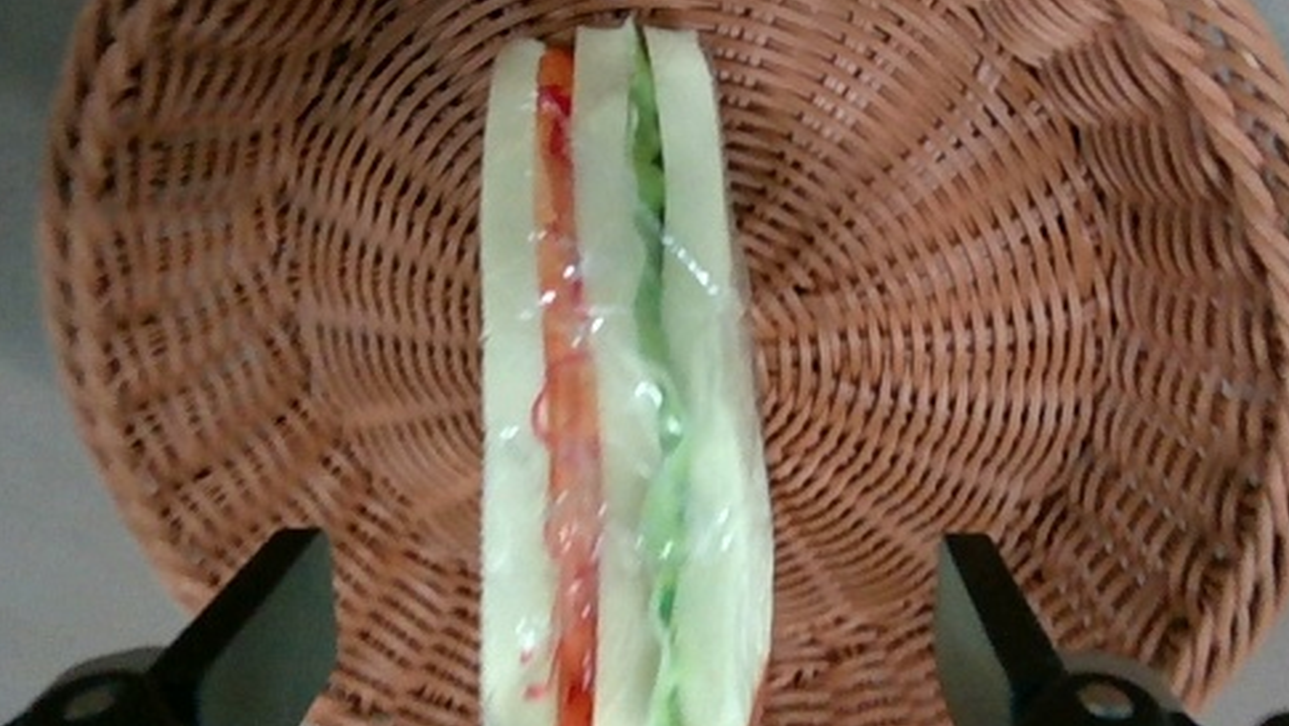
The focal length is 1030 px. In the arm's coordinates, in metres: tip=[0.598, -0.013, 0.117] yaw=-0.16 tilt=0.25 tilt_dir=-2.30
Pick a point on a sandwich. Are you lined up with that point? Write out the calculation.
Sandwich: pixel (617, 442)
Where the gripper would land: (673, 445)
Offset right in the image ~ -0.010 m
Offset up in the image ~ 0.000 m
Image right, in the arm's axes = (cos(yaw), sin(yaw)) = (cos(-0.16), sin(-0.16)) = (0.987, -0.159)
Image up, in the arm's axes = (-sin(yaw), cos(yaw)) = (0.159, 0.987)
Move = offset right * image right + offset up * image up = -0.010 * (0.987, -0.159) + 0.000 * (0.159, 0.987) = (-0.010, 0.002) m
Goal = tip + move = (0.598, -0.013) + (-0.010, 0.002) = (0.588, -0.011) m
Length of the move = sqrt((-0.010)**2 + 0.002**2) = 0.010 m
Lined up (within 0.02 m)? 0.010 < 0.02, so yes
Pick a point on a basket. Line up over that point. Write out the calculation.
Basket: pixel (1109, 363)
Where the gripper would land: (673, 445)
Offset right in the image ~ 0.096 m
Offset up in the image ~ -0.018 m (measured in the arm's xy plane; from this camera angle, the point appears above the landing spot)
Image right, in the arm's axes = (cos(yaw), sin(yaw)) = (cos(-0.16), sin(-0.16)) = (0.987, -0.159)
Image up, in the arm's axes = (-sin(yaw), cos(yaw)) = (0.159, 0.987)
Move = offset right * image right + offset up * image up = 0.096 * (0.987, -0.159) + (-0.018) * (0.159, 0.987) = (0.092, -0.033) m
Goal = tip + move = (0.598, -0.013) + (0.092, -0.033) = (0.690, -0.046) m
Length of the move = sqrt(0.092**2 + (-0.033)**2) = 0.098 m
Lined up before moving (within 0.02 m)? 0.098 >= 0.02, so no
